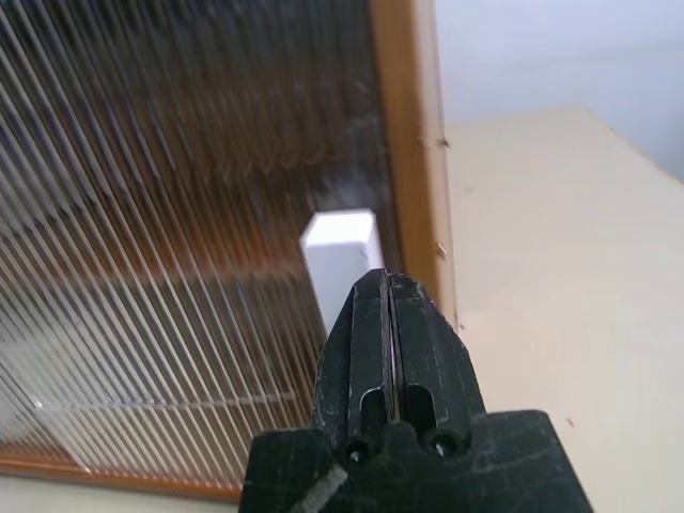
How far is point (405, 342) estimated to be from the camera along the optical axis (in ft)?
0.254

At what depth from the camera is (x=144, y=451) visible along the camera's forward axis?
0.216m

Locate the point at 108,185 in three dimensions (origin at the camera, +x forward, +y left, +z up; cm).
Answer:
(13.8, 7.8, 2.4)

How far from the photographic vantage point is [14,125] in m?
0.124

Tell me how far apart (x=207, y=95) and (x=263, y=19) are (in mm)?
27

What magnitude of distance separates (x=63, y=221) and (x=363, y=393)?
13.7cm

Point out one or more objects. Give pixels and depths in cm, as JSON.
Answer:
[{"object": "white handle", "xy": [344, 260], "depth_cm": 10.6}]

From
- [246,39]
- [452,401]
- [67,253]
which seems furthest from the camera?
[67,253]

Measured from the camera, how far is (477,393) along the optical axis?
6.7 cm

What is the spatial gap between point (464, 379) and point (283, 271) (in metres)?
0.078

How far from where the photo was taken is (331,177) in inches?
4.96

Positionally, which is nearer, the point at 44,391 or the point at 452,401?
the point at 452,401

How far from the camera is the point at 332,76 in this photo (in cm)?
11.0

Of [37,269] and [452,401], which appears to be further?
[37,269]

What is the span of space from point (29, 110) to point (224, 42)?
2.68 inches

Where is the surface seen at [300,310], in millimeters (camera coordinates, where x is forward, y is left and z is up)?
(135, 13, -18)

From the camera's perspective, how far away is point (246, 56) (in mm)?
110

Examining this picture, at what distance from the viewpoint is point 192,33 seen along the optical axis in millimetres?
109
